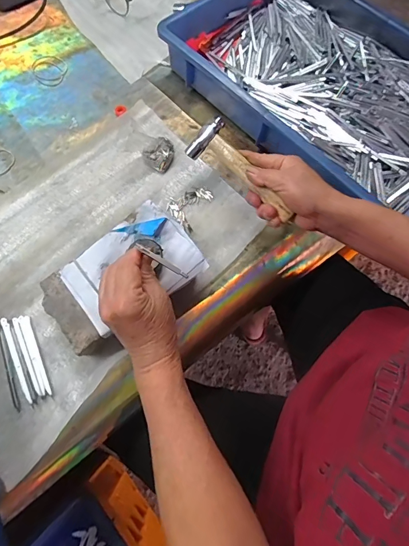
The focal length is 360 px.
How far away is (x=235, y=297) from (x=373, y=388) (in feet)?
0.648

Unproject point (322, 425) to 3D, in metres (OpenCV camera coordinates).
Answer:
(0.094, 0.117, 0.326)

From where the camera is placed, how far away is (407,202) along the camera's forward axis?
45.5 cm

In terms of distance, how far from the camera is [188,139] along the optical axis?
504 mm

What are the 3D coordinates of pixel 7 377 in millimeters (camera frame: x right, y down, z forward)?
(-210, 102, 396)

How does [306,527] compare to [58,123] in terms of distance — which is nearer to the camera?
[306,527]

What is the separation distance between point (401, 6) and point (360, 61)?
1.172 meters

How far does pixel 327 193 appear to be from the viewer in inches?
14.74

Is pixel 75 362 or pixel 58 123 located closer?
pixel 75 362

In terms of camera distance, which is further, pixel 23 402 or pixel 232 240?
pixel 232 240

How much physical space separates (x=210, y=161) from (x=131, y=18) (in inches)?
12.40

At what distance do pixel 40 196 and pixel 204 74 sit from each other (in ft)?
0.897

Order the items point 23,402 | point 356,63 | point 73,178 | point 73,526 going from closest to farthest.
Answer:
point 23,402 → point 73,178 → point 356,63 → point 73,526

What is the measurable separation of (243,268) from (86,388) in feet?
0.729

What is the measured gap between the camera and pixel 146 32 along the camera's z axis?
0.548 meters

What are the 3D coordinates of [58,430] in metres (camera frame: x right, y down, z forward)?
(-0.147, 0.148, 0.385)

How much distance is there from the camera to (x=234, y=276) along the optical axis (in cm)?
45.8

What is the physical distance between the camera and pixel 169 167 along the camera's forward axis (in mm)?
486

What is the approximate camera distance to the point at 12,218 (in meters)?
0.430

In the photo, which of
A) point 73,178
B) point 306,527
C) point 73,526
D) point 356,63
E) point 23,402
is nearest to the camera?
point 306,527

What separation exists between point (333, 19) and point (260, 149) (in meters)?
0.262

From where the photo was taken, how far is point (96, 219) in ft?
1.461

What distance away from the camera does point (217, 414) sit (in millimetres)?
530
